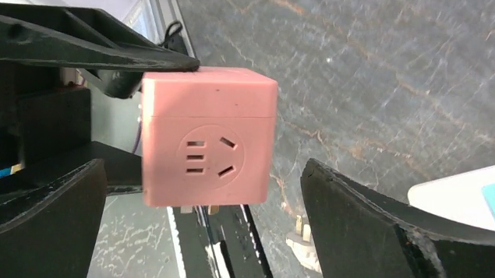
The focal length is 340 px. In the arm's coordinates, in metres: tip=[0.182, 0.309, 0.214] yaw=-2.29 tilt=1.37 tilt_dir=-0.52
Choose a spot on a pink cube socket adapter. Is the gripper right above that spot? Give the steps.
Pink cube socket adapter: at (210, 112)
Spot straight below the gripper: (208, 166)
Error right in the picture ≈ 0.013 m
Error up in the picture ≈ 0.018 m
Picture right, in the arm's axes = (cos(yaw), sin(yaw)) = (cos(-2.29), sin(-2.29)) = (-0.659, -0.752)
Picture up, in the arm's axes = (-sin(yaw), cos(yaw)) = (0.752, -0.659)
Move = error right × picture right + error up × picture up = 0.013 × (-0.659, -0.752) + 0.018 × (0.752, -0.659) = (0.005, -0.022) m
Goal = tip + move = (0.182, 0.309) + (0.005, -0.022) = (0.187, 0.287) m
Length of the move = √(0.005² + (-0.022)²) = 0.023 m
Lined up (within 0.02 m)? 0.023 ≥ 0.02, so no
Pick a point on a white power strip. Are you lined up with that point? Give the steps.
White power strip: at (450, 198)
Spot straight below the gripper: (208, 166)
Error right in the picture ≈ 0.060 m
Error up in the picture ≈ 0.001 m
Picture right, in the arm's axes = (cos(yaw), sin(yaw)) = (cos(-2.29), sin(-2.29)) = (-0.659, -0.752)
Picture up, in the arm's axes = (-sin(yaw), cos(yaw)) = (0.752, -0.659)
Move = error right × picture right + error up × picture up = 0.060 × (-0.659, -0.752) + 0.001 × (0.752, -0.659) = (-0.039, -0.046) m
Goal = tip + move = (0.182, 0.309) + (-0.039, -0.046) = (0.143, 0.263) m
Length of the move = √((-0.039)² + (-0.046)²) = 0.060 m
Lined up (within 0.02 m)? 0.060 ≥ 0.02, so no
